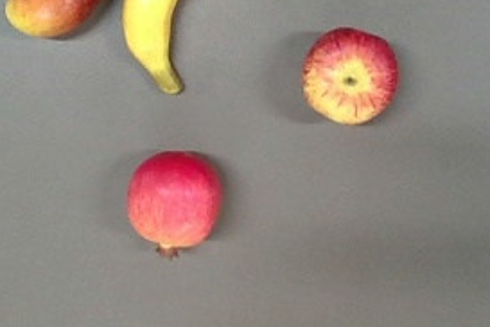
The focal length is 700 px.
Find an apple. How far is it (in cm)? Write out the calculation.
Pixel: (352, 65)
Edge pixels: (304, 61), (394, 91)
Apparent span = √((394 - 304)² + (91 - 61)²) = 95 px
True span ≈ 7.2 cm
Distance = focal length × true span / apparent span = 700 × 7.2 / 95 = 53.1 cm
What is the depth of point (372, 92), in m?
0.522
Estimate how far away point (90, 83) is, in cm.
59.2
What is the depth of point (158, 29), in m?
0.552
